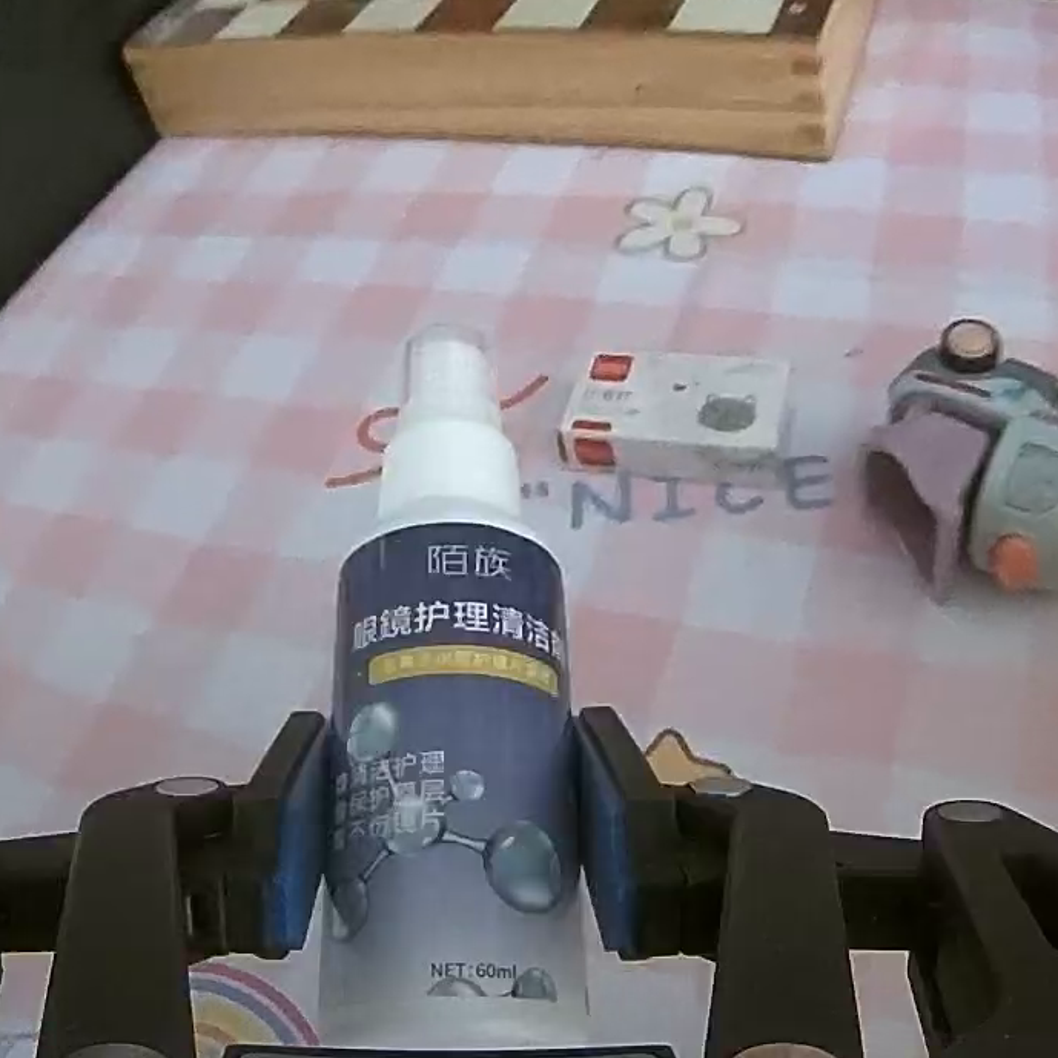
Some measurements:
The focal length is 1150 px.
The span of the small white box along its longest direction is 5.4 centimeters.
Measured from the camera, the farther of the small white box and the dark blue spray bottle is the small white box.
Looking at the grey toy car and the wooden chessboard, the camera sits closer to the grey toy car.
